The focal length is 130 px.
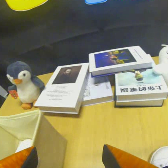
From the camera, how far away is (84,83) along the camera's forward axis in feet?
1.642

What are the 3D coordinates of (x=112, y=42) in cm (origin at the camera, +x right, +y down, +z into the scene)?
(16.2, -26.4, 68.2)

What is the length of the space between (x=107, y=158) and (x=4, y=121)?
0.300m

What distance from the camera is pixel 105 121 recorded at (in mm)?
391

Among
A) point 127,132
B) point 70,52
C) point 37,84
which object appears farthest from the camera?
point 70,52

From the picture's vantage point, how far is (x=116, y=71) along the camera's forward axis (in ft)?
1.511

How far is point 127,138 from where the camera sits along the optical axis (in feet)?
1.056

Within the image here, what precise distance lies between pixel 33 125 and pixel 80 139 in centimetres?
15.1

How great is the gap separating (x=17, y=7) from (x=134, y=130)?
852 millimetres

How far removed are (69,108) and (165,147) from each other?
0.312 metres

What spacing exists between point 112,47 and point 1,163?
74.0 cm

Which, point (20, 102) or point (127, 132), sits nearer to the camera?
point (127, 132)

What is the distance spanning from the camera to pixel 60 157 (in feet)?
0.968

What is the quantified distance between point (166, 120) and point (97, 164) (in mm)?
252

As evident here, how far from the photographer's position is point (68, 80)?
513mm

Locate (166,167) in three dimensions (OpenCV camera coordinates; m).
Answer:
(0.070, 0.071, 0.066)

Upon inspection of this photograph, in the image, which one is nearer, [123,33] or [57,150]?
[57,150]

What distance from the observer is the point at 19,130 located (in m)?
0.320

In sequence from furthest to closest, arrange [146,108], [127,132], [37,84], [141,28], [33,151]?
[141,28] > [37,84] > [146,108] > [127,132] > [33,151]

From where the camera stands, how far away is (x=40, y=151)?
210 mm

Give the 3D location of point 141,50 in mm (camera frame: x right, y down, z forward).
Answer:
(246, -168, 507)

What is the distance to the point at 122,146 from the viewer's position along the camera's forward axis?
1.007 ft
